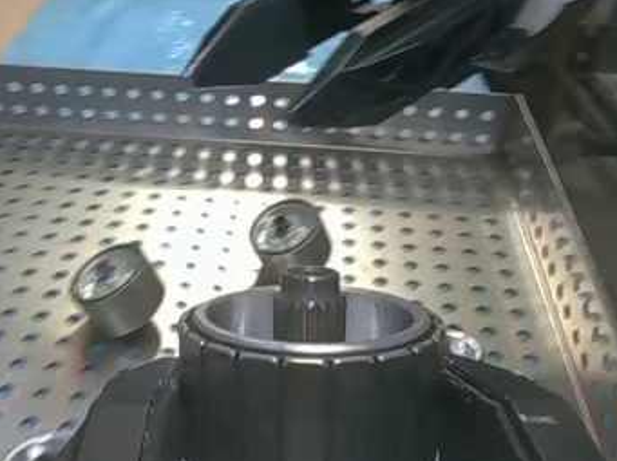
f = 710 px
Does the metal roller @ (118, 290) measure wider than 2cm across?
Yes
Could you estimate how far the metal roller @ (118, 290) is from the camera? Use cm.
28.0cm
